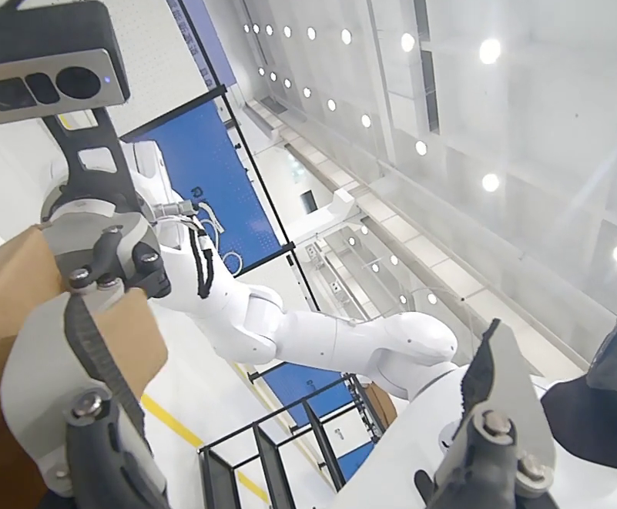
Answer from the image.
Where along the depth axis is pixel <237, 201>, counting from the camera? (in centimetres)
317.5 centimetres
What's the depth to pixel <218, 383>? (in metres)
3.023 metres
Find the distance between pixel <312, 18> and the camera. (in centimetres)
634.2 centimetres
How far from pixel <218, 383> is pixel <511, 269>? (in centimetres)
415.6 centimetres
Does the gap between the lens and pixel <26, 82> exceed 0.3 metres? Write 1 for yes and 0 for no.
0
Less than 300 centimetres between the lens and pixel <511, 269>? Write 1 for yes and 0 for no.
0
